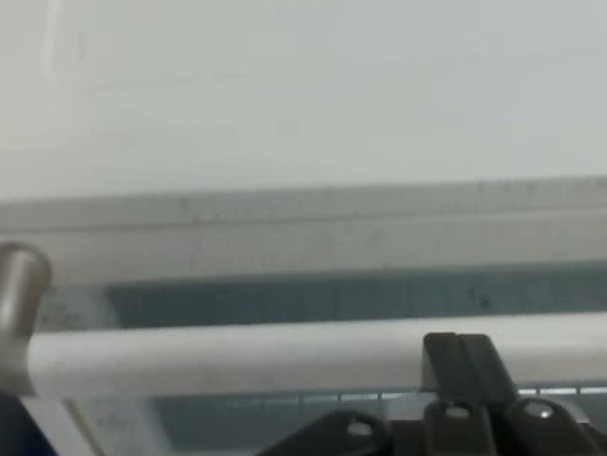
(1) depth from camera for point (379, 42)
Solution: 0.319 m
(2) Is point (576, 99) less than 0.6 m away from where the picture was taken?
Solution: yes
(3) How far away does point (188, 102) sit from the point where this was shot?
Solution: 0.311 m
(4) Could you estimate how far point (147, 189) is from the camera?
Solution: 0.291 m
